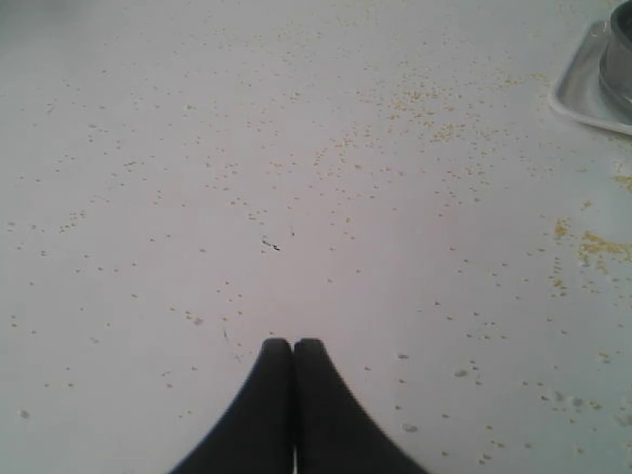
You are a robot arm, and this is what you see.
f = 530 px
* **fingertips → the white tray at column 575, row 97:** 41.0 cm
